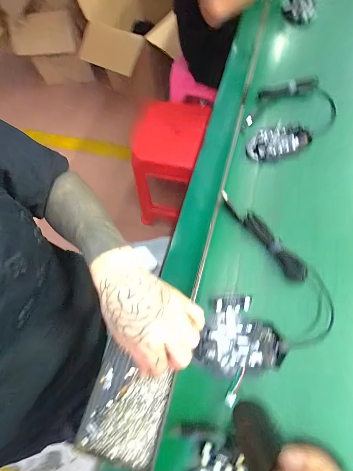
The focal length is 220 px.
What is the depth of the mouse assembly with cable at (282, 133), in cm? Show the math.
Endpoints: (245, 118), (335, 118)
Actual size ≈ 17.2 cm
Size in the image = 335 − 245 = 90 px
Depth = focal length × actual size ÷ size in the image = 220 × 17.2 ÷ 90 = 42.0 cm
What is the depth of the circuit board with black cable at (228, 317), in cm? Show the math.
Endpoints: (222, 190), (327, 334)
Actual size ≈ 24.9 cm
Size in the image = √((327 − 222)² + (334 − 190)²) = 178 px
Depth = focal length × actual size ÷ size in the image = 220 × 24.9 ÷ 178 = 30.8 cm
